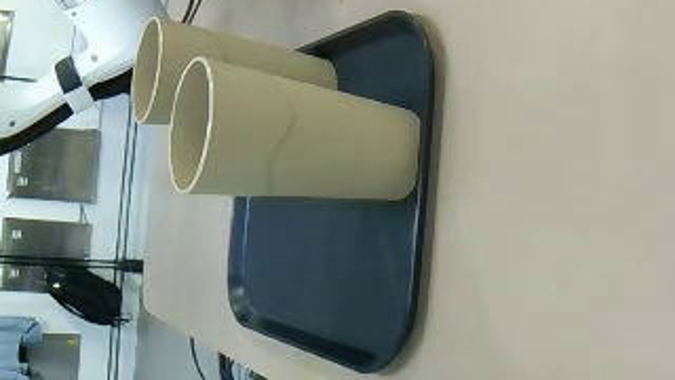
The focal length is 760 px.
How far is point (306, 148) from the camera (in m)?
0.47
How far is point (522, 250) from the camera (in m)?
0.42
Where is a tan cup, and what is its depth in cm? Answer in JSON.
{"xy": [252, 134], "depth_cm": 44.4}
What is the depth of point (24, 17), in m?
4.07
